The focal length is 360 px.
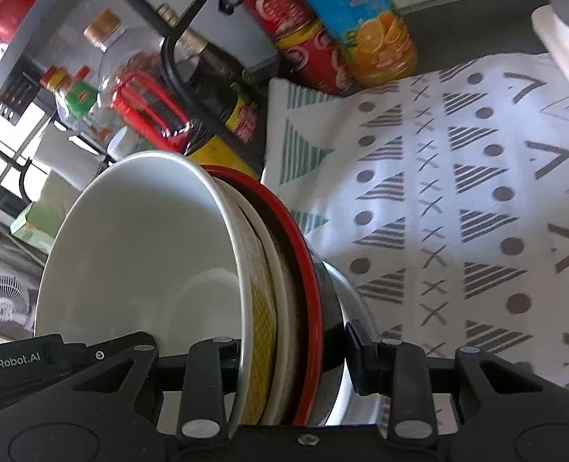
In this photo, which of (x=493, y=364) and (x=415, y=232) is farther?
(x=415, y=232)

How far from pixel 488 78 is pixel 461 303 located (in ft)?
0.76

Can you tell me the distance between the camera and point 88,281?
17.4 centimetres

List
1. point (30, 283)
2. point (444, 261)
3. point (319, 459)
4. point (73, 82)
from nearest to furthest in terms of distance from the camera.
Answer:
point (319, 459), point (444, 261), point (73, 82), point (30, 283)

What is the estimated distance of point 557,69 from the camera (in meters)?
0.26

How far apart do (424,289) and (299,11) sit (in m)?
0.32

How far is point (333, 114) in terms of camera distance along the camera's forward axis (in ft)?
1.31

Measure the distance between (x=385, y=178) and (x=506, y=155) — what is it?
114mm

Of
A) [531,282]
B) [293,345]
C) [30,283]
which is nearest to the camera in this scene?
[293,345]

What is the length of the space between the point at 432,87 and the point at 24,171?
596mm

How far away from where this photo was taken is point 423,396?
2.55 inches

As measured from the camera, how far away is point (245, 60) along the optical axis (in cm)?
46.3

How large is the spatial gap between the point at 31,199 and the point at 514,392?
0.62 metres

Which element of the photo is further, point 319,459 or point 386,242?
point 386,242

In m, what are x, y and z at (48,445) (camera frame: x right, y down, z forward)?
(-0.042, 0.036, 0.044)

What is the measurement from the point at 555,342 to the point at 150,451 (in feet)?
0.80

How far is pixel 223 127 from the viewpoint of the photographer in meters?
0.31

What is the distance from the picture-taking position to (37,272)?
4.100ft

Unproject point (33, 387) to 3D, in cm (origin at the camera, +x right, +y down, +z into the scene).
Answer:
(-12.3, 7.4, 13.2)

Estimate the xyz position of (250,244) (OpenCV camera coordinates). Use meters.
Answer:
(-0.010, 0.004, 0.104)

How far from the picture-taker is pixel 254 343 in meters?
0.09

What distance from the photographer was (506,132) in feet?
0.89
